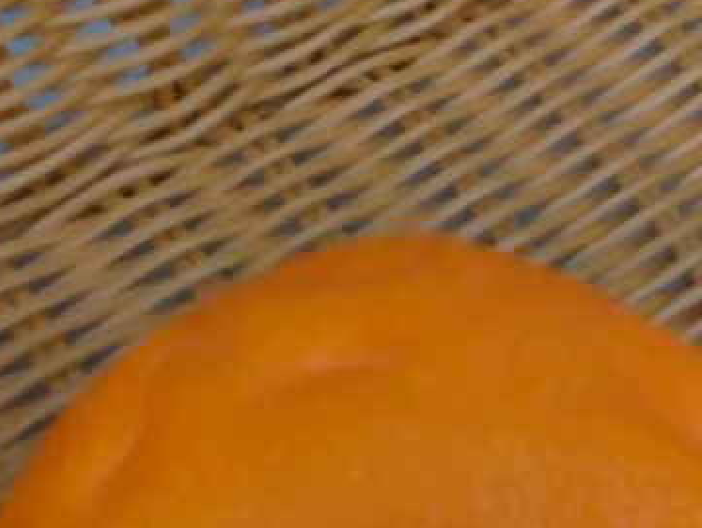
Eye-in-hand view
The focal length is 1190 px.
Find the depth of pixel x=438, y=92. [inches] Roughly 7.6 inches.
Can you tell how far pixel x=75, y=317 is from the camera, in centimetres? I'd say 17.2 centimetres.
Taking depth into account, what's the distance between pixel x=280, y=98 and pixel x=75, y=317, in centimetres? That's roughly 4.8 centimetres.
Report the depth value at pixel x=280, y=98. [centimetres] Its depth is about 19.0 centimetres.
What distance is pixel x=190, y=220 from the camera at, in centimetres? The depth is 18.1 centimetres.
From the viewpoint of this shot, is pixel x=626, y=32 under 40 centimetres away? Yes.
